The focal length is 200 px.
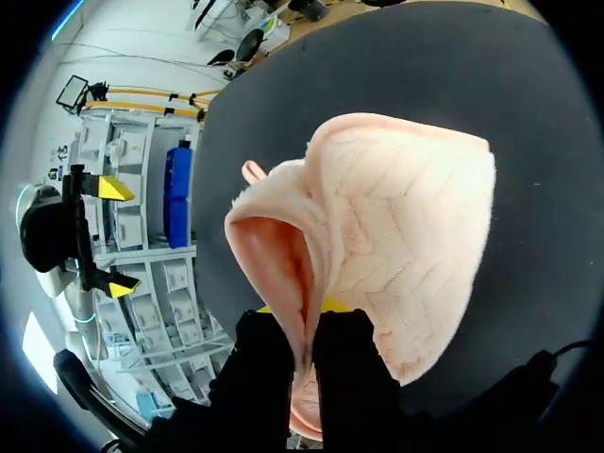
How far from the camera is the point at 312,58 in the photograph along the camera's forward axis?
0.222 metres

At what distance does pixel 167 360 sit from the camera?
1462 mm

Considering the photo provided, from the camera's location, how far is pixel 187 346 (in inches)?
67.72

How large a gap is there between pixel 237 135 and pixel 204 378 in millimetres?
3114

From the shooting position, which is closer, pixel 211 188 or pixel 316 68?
pixel 316 68

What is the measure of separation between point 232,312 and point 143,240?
1495 millimetres

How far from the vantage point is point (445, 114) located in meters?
0.123

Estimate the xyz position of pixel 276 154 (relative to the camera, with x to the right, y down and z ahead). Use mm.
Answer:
(-44, -104, 280)

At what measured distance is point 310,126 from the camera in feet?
0.766

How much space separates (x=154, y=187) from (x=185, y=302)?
1253 mm

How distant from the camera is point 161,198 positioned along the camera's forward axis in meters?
1.684

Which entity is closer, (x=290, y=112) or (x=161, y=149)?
(x=290, y=112)

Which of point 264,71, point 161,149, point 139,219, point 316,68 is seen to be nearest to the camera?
point 316,68

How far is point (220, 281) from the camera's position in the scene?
45.3 cm

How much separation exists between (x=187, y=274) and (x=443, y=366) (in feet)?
6.752

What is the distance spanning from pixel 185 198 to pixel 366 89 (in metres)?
1.734

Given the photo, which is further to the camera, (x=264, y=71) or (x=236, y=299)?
(x=236, y=299)

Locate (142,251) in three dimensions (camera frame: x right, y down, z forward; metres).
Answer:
(-1.417, 0.230, 1.267)

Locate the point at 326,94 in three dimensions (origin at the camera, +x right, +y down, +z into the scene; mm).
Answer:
(25, -165, 213)

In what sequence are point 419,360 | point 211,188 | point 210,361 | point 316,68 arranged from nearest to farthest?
point 419,360
point 316,68
point 211,188
point 210,361

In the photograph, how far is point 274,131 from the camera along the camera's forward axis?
284mm

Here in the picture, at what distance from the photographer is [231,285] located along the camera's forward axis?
40.5 centimetres

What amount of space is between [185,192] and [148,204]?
0.592m
